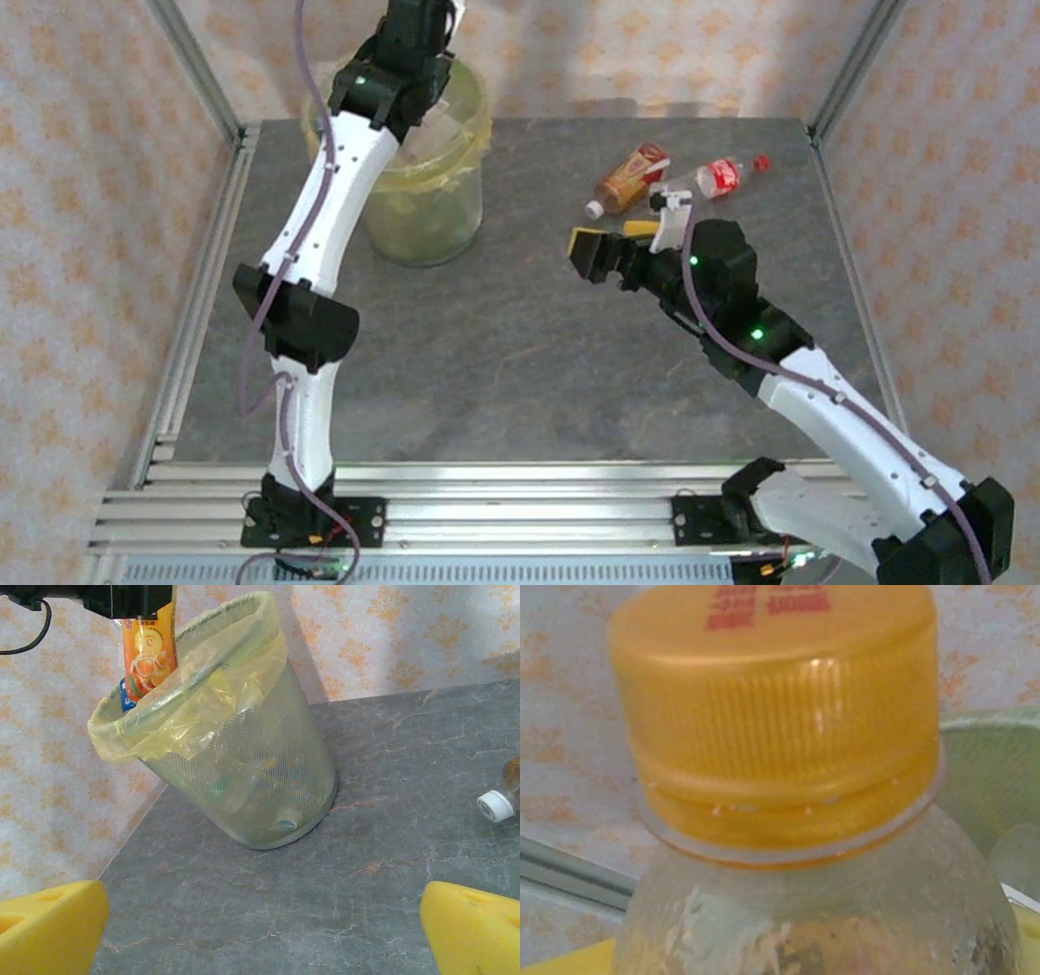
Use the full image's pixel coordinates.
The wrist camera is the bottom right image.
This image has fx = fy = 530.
How far do the fingertips need to slide left or right to match up with the orange-capped bottle located at x=790, y=715?
Left by 5 mm.
Estimate the camera's range to the orange-capped bottle located at x=790, y=715.
59 mm.
